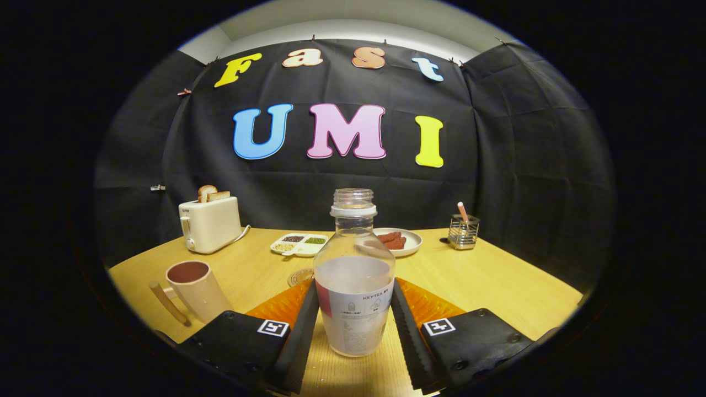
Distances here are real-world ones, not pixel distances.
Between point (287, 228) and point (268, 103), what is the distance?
69.4cm

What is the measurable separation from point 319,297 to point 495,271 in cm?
41.4

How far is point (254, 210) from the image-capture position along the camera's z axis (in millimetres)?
729

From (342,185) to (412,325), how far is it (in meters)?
0.71

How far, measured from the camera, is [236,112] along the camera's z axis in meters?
0.64

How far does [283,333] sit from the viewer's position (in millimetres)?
58

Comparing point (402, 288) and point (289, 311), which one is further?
point (402, 288)

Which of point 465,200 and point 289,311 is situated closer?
point 289,311

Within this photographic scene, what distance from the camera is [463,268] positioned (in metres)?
0.35

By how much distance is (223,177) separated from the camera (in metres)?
0.69

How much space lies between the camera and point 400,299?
10.5 cm

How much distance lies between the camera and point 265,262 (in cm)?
37.1

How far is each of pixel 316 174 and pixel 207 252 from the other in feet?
1.78

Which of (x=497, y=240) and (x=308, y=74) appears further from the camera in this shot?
(x=497, y=240)

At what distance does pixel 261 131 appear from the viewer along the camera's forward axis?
0.68 metres

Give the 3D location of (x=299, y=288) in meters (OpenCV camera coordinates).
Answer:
(-0.044, 0.072, 0.120)

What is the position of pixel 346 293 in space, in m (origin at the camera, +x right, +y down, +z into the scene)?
(-0.007, 0.063, 0.101)
